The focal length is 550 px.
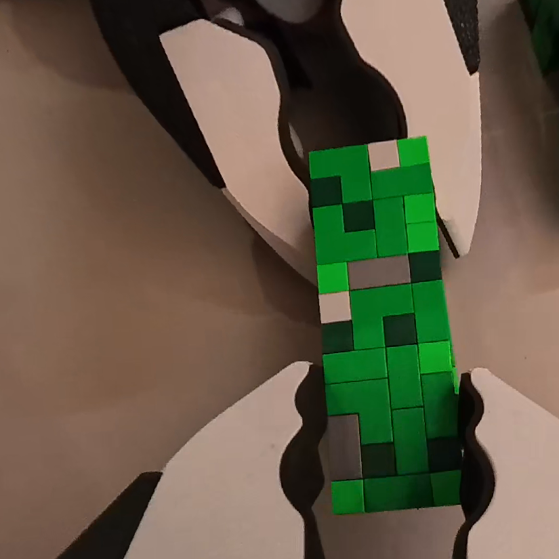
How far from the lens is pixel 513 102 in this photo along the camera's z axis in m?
0.219

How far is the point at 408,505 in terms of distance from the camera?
0.117 meters

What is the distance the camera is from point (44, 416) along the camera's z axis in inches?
9.27

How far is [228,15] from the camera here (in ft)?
0.617

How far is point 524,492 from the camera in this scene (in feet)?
0.251

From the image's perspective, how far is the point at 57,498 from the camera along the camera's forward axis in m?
0.224

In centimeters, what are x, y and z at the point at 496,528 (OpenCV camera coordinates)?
(3.2, 3.6, 7.0)

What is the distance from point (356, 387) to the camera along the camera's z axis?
13.1 centimetres

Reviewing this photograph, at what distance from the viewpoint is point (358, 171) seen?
0.503 feet

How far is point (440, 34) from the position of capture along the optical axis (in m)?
0.163
